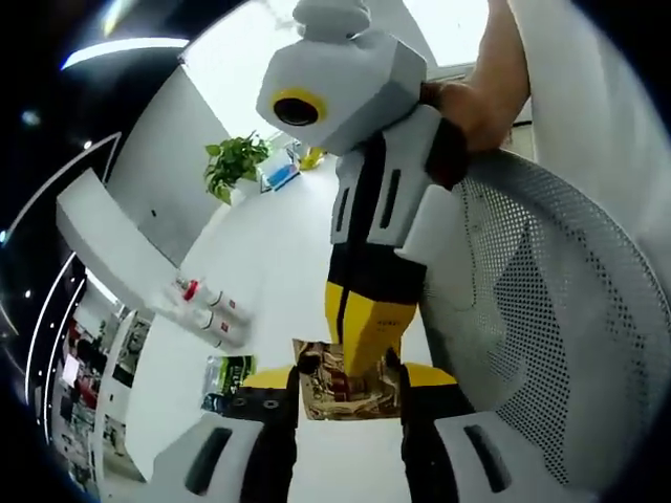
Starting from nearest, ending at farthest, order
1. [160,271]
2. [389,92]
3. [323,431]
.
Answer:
[389,92] → [323,431] → [160,271]

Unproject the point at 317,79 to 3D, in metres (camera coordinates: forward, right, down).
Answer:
(0.063, -0.011, -0.073)

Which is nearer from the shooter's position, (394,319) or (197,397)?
(394,319)

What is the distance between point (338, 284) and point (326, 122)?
0.272 ft

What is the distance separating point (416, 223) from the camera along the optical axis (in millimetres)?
76

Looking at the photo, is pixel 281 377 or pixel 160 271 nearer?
pixel 281 377

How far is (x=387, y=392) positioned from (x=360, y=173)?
0.122 metres

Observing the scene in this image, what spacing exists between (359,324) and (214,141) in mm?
2790

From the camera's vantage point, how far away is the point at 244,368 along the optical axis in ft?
1.000

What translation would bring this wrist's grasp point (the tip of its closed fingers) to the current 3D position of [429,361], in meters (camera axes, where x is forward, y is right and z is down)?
(0.078, 0.089, 0.048)

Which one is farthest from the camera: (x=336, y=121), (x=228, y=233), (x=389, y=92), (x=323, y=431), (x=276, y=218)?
(x=228, y=233)

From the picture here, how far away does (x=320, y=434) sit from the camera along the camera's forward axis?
0.637ft

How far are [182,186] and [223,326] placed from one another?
288.4cm

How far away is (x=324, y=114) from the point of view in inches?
3.29

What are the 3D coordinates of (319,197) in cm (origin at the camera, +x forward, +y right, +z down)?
(58.4, -7.1, -18.6)

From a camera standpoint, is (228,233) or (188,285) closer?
(188,285)

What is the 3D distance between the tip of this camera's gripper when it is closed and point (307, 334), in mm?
188

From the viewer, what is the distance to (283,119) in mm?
89

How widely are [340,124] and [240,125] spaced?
2.631 metres

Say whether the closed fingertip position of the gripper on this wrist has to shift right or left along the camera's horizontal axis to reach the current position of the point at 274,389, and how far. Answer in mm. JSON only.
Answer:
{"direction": "left", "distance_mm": 28}

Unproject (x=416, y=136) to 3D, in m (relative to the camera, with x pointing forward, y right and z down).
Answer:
(0.076, 0.029, -0.052)

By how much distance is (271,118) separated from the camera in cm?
9.1

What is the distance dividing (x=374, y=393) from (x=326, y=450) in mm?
151

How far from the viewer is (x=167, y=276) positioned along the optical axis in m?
2.132

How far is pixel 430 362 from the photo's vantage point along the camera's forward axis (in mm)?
200

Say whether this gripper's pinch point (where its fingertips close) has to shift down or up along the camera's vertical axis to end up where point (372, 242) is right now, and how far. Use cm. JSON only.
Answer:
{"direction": "up", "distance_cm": 6.0}

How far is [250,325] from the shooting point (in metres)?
0.373
